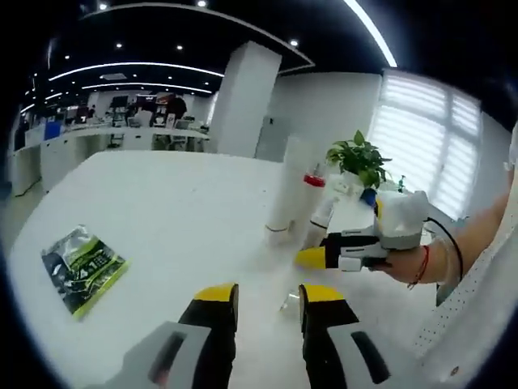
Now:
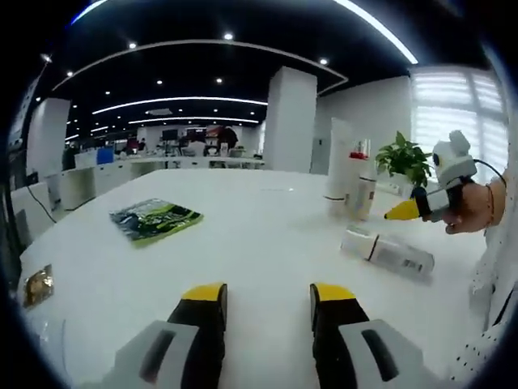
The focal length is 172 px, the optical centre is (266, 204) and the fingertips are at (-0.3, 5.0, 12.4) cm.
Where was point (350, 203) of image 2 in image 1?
[294, 229]
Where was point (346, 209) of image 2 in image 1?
[289, 236]
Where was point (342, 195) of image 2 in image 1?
[286, 225]
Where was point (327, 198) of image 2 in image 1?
[269, 229]
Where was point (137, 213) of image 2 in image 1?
[65, 258]
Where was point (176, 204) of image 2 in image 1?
[102, 234]
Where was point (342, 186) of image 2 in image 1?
[287, 215]
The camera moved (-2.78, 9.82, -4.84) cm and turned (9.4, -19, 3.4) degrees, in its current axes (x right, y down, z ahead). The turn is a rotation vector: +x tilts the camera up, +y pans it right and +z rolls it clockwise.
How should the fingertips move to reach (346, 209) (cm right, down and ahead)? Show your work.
Match in image 1: (289, 236)
Lens distortion: small
Corrected for the turn = (289, 236) rotated by (-9.4, 19, -3.4) degrees = (358, 269)
Parallax in y = 269 - 209 = 60 px
Pixels from centre = 269 - 204 = 65 px
Depth = (focal length * move down - pixels from centre * move ahead) / parallax = (172 * 9.82 - 65 * (-4.84)) / 60 = (1689.04 - (-314.6)) / 60 = 2003.64 / 60 = 33.4 cm
Right of the camera ~ 16.8 cm
Down from the camera ~ 1.0 cm
From the fingertips = (right, down, depth) - fingertips = (16.8, 1.0, 33.4) - (-0.3, 5.0, 12.4) = (17.1, -4.0, 21.0) cm
Between the fingers? no
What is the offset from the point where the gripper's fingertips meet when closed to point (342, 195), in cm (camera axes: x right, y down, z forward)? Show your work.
Match in image 1: (286, 225)
Lens distortion: small
Corrected for the turn = (286, 225) rotated by (-9.4, 19, -3.4) degrees = (353, 255)
Parallax in y = 255 - 195 = 60 px
Pixels from centre = 255 - 204 = 51 px
Depth = (focal length * move down - pixels from centre * move ahead) / parallax = (172 * 9.82 - 51 * (-4.84)) / 60 = (1689.04 - (-246.84)) / 60 = 1935.88 / 60 = 32.3 cm
Right of the camera ~ 15.4 cm
Down from the camera ~ -1.9 cm
From the fingertips = (right, down, depth) - fingertips = (15.4, -1.9, 32.3) - (-0.3, 5.0, 12.4) = (15.7, -6.9, 19.9) cm
Between the fingers? no
